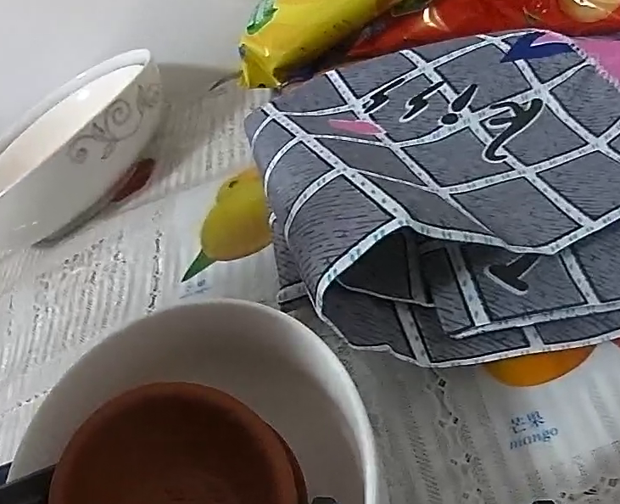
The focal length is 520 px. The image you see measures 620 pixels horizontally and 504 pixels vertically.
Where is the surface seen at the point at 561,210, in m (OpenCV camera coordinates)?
(0.089, -0.018, 0.175)

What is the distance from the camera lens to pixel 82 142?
0.30 meters

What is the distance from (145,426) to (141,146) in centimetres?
25.9

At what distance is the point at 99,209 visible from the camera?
361mm

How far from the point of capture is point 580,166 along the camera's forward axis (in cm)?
19.1

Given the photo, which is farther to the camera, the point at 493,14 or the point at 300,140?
the point at 493,14

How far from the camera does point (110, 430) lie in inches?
5.45

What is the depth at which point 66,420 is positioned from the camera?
0.15 m

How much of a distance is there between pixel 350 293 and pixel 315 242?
0.91 inches

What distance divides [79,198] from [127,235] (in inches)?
1.95

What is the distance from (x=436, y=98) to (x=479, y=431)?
155 millimetres

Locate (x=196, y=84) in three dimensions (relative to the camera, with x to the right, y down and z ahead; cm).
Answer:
(-11.1, -15.9, 46.8)

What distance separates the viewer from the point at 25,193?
302 millimetres

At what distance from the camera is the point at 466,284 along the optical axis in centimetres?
16.9

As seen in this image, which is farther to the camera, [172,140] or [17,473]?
[172,140]

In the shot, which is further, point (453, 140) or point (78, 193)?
point (78, 193)

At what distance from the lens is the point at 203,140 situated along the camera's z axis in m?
0.38
